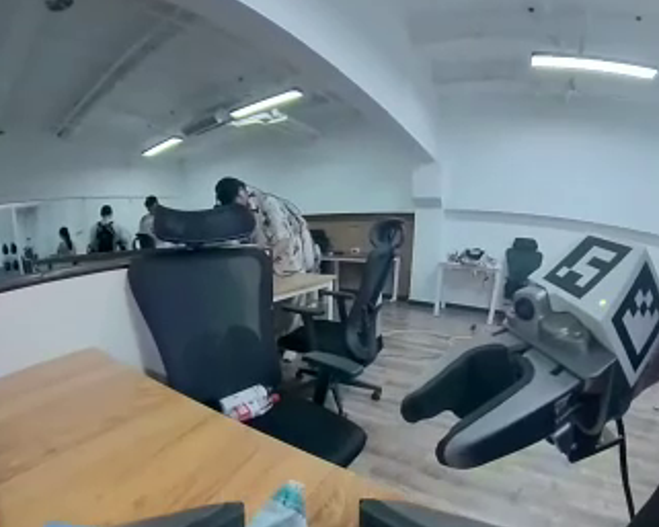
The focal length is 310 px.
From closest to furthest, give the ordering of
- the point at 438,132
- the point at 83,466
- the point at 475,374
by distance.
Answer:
the point at 475,374 < the point at 83,466 < the point at 438,132

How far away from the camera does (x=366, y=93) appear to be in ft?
7.93

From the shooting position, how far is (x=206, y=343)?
3.112 feet

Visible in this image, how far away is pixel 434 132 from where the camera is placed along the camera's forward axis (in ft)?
12.90

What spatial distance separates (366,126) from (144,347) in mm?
4440

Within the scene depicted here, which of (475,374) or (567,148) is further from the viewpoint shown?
(567,148)

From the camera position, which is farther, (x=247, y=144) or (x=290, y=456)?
(x=247, y=144)

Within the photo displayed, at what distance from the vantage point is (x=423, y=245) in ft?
14.22

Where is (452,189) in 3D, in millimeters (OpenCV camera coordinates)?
(1625, -1026, 4136)

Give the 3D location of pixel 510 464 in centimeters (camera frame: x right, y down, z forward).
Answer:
(95.0, 95.5, 122.9)

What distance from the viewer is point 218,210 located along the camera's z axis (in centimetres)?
107.5

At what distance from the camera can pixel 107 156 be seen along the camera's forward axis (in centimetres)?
519.0

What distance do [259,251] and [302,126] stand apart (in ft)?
13.01

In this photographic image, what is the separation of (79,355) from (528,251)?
4498 mm

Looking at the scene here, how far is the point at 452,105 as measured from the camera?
398.1 centimetres

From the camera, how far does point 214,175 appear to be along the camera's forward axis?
5735 millimetres

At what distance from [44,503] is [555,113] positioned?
4.95 meters

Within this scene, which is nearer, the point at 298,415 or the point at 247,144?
the point at 298,415

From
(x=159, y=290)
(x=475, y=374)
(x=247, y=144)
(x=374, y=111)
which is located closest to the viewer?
(x=475, y=374)

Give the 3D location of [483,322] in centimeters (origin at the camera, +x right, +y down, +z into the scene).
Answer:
(199.7, 69.0, 376.4)

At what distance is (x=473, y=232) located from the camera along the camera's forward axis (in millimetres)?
4079

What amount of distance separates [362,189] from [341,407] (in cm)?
356.3

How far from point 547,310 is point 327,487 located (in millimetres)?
305
